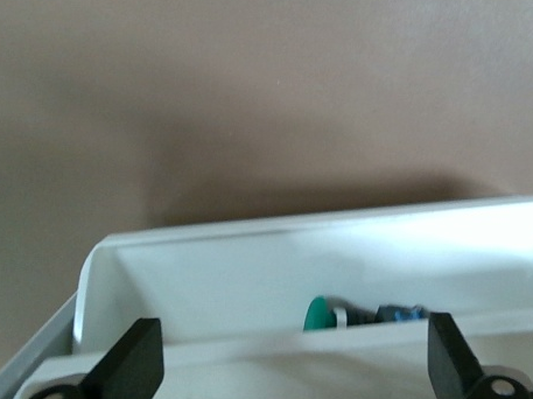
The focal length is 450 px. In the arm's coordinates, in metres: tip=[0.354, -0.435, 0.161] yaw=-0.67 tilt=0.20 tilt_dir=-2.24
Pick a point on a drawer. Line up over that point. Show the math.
Drawer: at (335, 273)
Where the gripper would land: (306, 233)
Gap right in the image ≈ 0.015 m
Gap up in the image ≈ -0.024 m
Image right, in the arm's axes = (cos(yaw), sin(yaw)) = (cos(-0.67), sin(-0.67)) = (0.784, -0.621)
Image up, in the arm's axes = (-sin(yaw), cos(yaw)) = (0.621, 0.784)
Move = gap right × image right + gap up × image up = 0.015 × (0.784, -0.621) + (-0.024) × (0.621, 0.784) = (-0.003, -0.028) m
New position = tip + move = (0.354, -0.435) + (-0.003, -0.028) = (0.351, -0.463) m
Distance to move = √((-0.003)² + (-0.028)²) = 0.028 m
Lined up before the move (within 0.02 m)? 0.028 ≥ 0.02, so no
